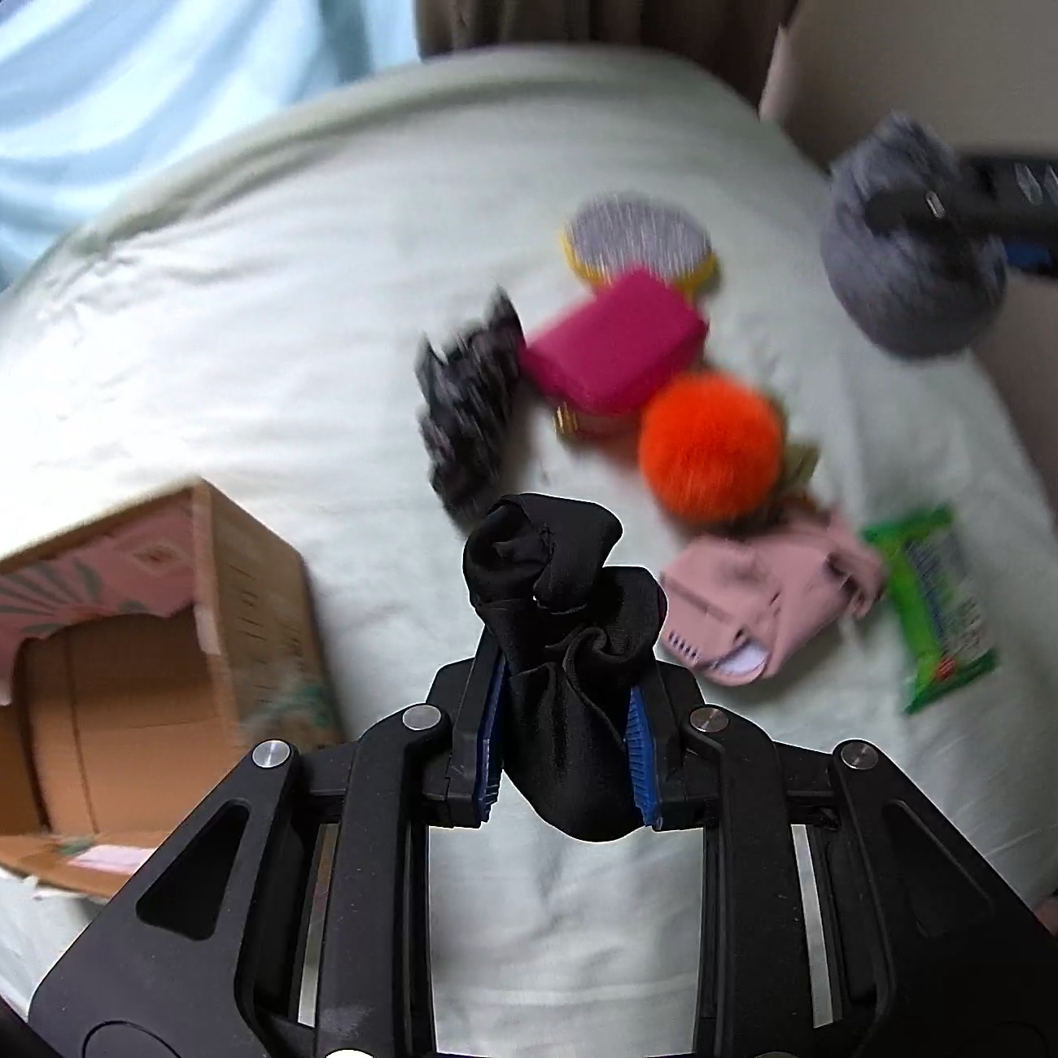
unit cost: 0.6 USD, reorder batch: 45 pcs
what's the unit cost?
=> 0.6 USD
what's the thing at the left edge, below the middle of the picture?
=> It's an open cardboard box.
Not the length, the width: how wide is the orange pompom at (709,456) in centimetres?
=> 7.2 cm
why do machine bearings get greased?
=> Grease cuts friction and wear between the moving parts.
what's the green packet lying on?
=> It's lying on a pale green sheet.
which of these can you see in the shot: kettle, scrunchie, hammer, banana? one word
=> Scrunchie
